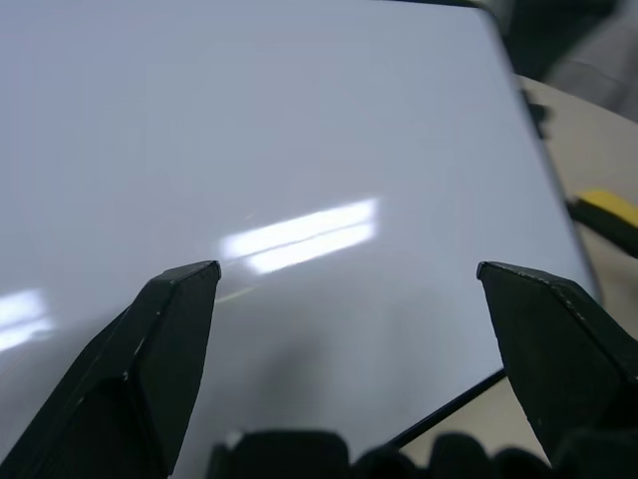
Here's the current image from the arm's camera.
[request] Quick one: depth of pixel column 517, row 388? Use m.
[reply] 0.09 m, roughly.
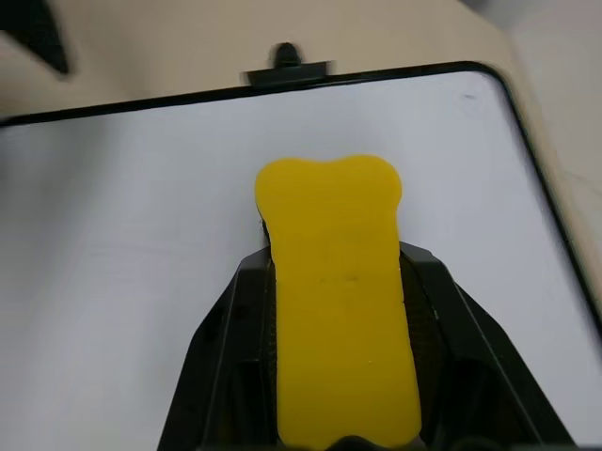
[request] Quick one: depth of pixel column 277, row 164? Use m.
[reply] 0.09 m, roughly.
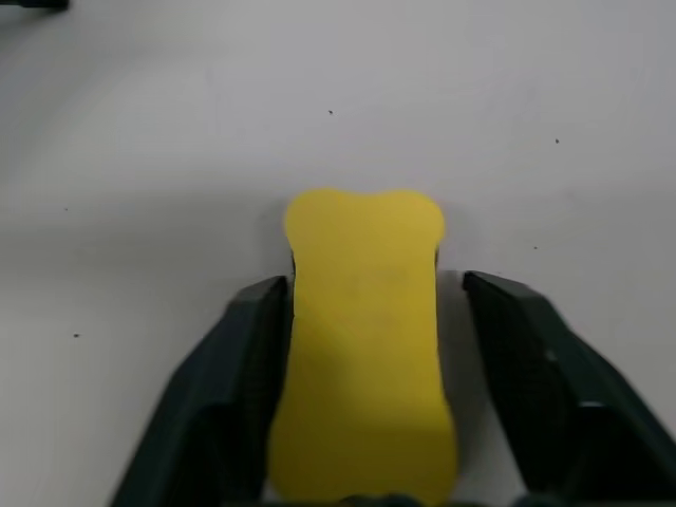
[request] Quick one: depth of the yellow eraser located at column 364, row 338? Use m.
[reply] 0.08 m, roughly.
